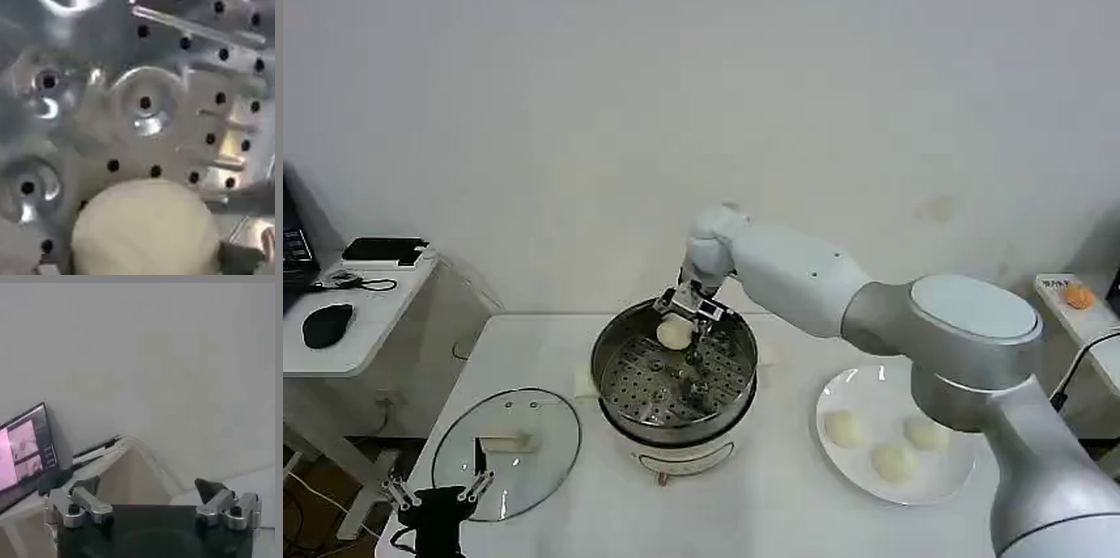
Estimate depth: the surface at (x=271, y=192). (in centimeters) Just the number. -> 25.1
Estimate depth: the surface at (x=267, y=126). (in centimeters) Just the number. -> 25.4
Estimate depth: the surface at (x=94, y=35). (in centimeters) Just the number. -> 21.8
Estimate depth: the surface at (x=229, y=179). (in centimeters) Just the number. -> 25.5
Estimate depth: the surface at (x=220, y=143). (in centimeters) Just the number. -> 25.0
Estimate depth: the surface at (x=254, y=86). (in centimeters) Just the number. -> 25.0
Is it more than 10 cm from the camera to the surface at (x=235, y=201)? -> Yes
